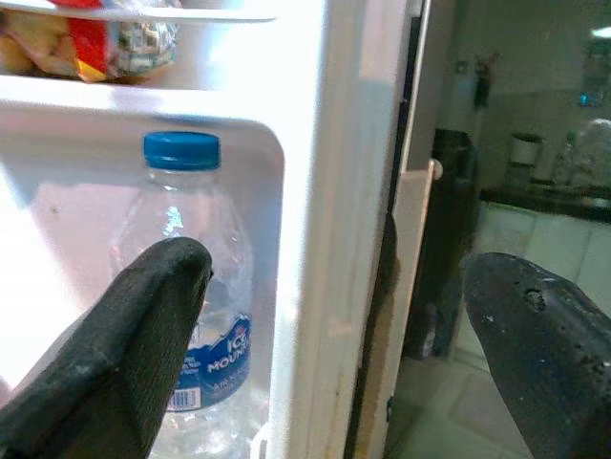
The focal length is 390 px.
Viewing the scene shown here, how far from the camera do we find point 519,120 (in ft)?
2.87

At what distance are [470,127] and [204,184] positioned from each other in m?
0.87

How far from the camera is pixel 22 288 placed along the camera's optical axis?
22.7 cm

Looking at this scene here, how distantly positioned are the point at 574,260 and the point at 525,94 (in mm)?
406

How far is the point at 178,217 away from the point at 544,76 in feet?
3.15

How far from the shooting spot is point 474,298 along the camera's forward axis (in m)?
0.10

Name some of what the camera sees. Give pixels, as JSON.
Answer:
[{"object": "water bottle", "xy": [222, 359]}]

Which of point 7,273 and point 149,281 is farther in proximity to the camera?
point 7,273

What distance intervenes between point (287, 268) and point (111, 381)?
0.12m

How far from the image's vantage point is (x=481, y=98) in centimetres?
87.7

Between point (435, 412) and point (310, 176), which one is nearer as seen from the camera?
point (310, 176)

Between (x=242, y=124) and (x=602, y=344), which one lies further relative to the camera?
(x=242, y=124)

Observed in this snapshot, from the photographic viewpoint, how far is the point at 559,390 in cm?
6.6

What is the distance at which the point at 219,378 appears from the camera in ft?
0.59

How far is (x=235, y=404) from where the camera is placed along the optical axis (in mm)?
194

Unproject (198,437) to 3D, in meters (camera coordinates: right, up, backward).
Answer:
(-0.053, -0.106, -0.192)

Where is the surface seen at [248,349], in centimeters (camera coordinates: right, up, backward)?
(-2.8, -6.0, -18.9)

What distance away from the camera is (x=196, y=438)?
0.629ft
